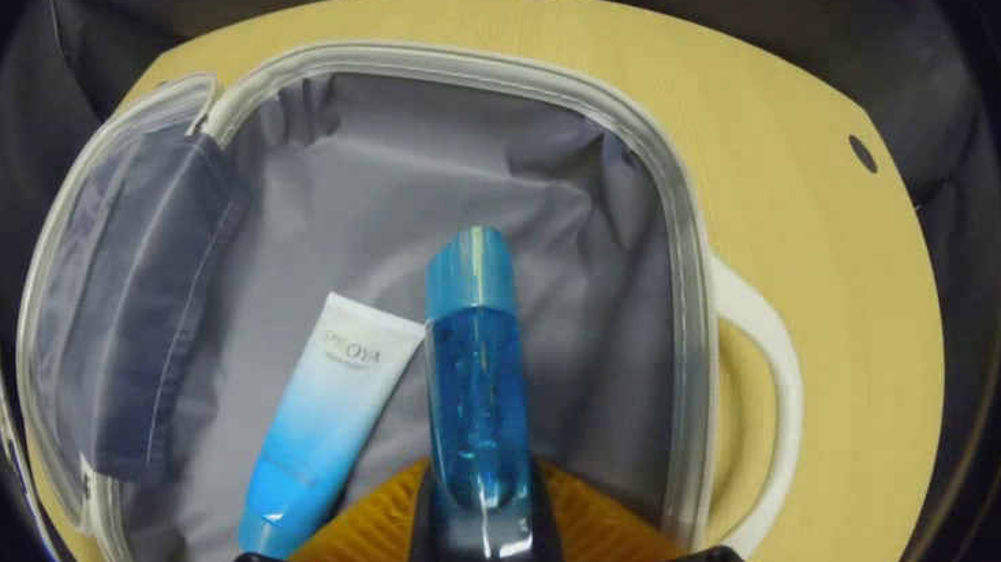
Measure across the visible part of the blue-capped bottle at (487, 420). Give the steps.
Real size ~ 3.1 cm
Edge pixels: (432, 425), (526, 417)
Apparent size = sqrt((526 - 432)**2 + (425 - 417)**2) = 94 px
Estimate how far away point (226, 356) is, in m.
0.207
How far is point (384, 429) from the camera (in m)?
0.182
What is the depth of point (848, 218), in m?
0.275
